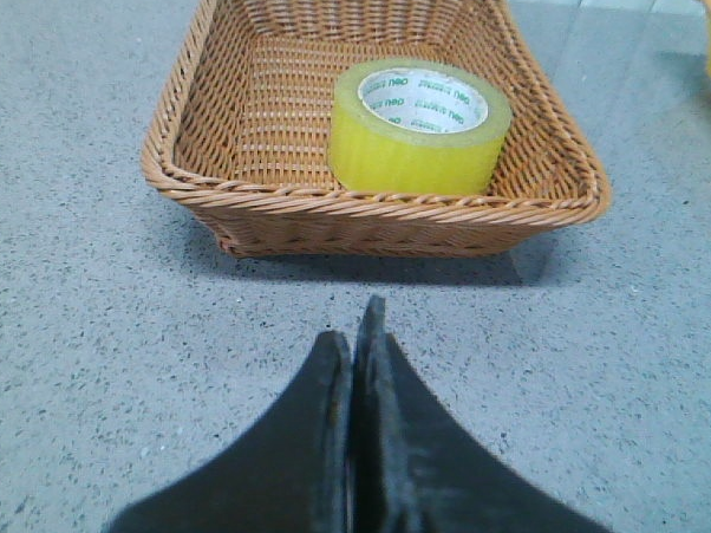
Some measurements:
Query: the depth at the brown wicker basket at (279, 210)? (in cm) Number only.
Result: 26.7
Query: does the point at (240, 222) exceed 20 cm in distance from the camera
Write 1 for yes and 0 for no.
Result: 1
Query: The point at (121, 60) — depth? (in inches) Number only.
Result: 19.0
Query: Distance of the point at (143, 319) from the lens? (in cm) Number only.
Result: 29.2
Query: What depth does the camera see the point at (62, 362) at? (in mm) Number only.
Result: 271
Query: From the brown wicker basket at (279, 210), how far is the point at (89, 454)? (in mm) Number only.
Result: 127
